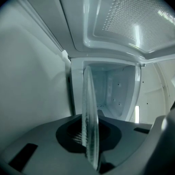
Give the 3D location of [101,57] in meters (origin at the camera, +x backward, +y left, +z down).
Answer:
(-0.116, -0.035, -0.074)

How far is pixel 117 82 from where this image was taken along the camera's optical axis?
10.79 inches

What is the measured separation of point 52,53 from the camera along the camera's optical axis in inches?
2.81

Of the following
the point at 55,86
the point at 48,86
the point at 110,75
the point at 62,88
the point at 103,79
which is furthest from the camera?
the point at 103,79

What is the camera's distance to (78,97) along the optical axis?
0.450 feet

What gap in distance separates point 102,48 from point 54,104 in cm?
13.1

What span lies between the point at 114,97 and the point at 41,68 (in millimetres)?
362

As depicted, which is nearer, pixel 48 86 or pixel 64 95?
pixel 48 86

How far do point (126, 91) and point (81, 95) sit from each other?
7.38 inches

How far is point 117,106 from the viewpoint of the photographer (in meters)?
0.27

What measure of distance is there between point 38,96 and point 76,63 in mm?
104

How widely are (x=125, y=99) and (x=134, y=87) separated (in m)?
0.07

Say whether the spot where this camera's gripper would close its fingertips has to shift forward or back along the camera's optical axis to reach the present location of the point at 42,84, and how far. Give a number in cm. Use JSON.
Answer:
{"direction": "back", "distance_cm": 5.4}

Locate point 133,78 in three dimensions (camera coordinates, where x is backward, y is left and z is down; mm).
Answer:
(-146, -159, -32)

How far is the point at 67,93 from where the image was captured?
0.15 metres

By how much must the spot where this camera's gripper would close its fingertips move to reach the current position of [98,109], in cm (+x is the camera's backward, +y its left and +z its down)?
(-24.8, -7.6, 10.7)

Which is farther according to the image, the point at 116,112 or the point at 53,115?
the point at 116,112

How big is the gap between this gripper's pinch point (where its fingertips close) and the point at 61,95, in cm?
7.7

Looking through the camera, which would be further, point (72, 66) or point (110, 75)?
point (110, 75)

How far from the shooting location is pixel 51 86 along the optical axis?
7.5 cm

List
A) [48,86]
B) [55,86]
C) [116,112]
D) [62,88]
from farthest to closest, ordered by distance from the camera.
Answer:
[116,112] > [62,88] > [55,86] > [48,86]

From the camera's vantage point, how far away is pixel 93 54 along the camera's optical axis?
0.10 m

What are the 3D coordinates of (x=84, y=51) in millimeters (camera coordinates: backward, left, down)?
(-87, 5, -68)

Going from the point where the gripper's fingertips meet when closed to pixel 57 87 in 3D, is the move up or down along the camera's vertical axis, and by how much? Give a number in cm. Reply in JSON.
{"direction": "up", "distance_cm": 5.5}

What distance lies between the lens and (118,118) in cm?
22.2

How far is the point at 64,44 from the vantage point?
6.0 cm

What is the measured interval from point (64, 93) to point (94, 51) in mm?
123
